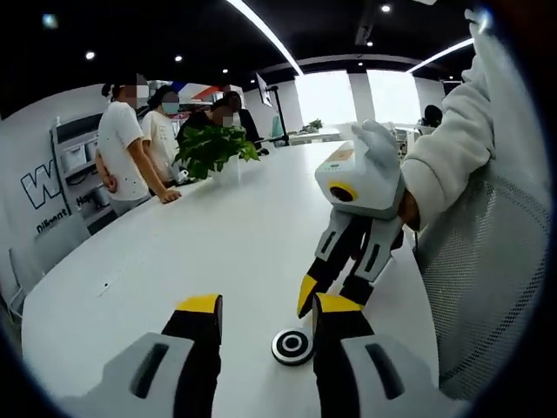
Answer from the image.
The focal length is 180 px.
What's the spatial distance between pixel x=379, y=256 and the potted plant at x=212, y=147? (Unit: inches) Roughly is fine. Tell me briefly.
About 28 in apart.
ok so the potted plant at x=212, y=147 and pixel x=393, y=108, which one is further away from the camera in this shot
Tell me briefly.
Pixel x=393, y=108 is further away.
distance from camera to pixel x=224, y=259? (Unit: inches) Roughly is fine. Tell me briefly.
The depth is 13 in.
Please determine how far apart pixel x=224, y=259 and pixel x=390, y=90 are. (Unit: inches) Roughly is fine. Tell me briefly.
The distance is about 240 in.
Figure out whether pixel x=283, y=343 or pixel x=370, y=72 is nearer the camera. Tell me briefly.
Pixel x=283, y=343.
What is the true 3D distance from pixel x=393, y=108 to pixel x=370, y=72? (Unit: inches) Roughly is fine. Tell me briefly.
I get 50 in.
